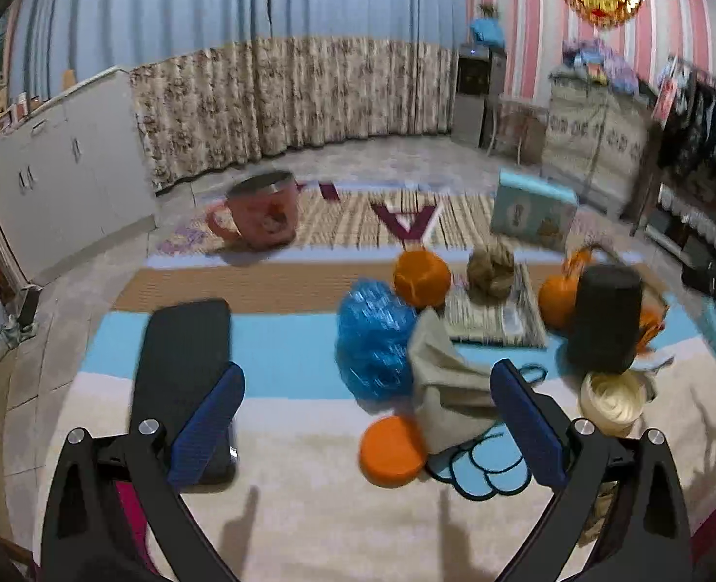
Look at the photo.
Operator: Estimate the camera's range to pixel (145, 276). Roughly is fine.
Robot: 29 centimetres
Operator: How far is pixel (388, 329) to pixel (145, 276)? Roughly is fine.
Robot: 29 centimetres
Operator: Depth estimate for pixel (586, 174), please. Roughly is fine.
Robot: 155 centimetres
